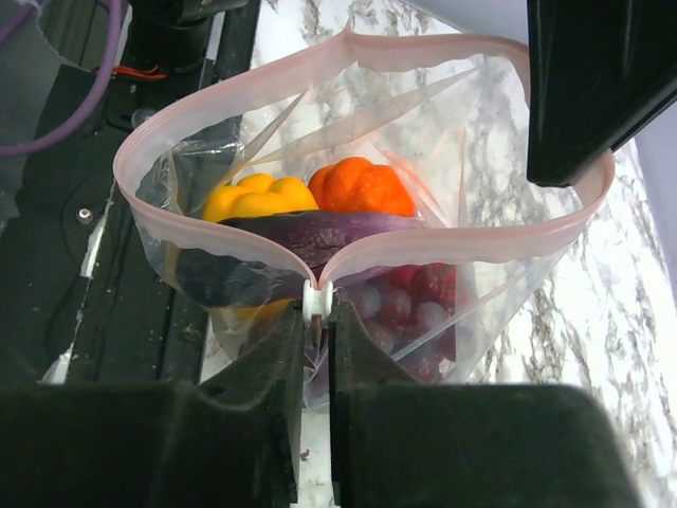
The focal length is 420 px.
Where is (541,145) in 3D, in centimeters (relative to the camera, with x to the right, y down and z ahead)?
(6.3, -3.5, 12.9)

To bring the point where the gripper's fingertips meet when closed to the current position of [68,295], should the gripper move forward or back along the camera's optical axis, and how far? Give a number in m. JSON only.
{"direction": "forward", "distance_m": 0.160}

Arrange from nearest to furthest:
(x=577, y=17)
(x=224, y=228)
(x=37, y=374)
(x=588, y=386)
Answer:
(x=577, y=17) → (x=224, y=228) → (x=37, y=374) → (x=588, y=386)

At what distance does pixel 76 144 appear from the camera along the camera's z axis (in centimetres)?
34.2

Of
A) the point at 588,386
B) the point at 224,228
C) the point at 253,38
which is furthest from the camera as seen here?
the point at 588,386

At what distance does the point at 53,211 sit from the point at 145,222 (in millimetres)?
227

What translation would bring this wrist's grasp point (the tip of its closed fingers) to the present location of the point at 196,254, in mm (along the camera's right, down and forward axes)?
(-53, -20, 17)

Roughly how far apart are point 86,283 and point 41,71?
18.9 centimetres

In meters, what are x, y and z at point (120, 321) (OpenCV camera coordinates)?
(-0.173, 0.050, 0.320)

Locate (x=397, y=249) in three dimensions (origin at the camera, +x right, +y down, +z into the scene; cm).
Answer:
(1.9, -0.3, 14.0)

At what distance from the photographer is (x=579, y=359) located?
524 millimetres

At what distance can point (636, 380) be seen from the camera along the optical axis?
561mm

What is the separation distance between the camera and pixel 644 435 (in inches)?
21.07

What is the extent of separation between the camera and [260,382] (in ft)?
0.257

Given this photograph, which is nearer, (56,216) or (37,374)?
(37,374)

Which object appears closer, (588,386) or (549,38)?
(549,38)

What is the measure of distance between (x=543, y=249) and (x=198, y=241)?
121mm

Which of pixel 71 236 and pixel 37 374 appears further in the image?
pixel 71 236

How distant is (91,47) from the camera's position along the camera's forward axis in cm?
37.0

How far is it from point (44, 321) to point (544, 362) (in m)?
0.508

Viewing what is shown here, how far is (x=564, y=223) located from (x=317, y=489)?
31.1cm

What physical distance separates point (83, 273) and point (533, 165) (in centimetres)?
32.4

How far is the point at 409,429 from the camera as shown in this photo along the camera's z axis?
31mm

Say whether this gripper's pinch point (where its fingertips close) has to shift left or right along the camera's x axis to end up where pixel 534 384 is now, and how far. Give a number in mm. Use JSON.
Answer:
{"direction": "right", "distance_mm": 21}

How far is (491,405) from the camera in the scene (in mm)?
32

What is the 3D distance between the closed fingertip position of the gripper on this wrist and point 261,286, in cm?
3.6

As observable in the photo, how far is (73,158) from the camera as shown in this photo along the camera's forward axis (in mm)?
338
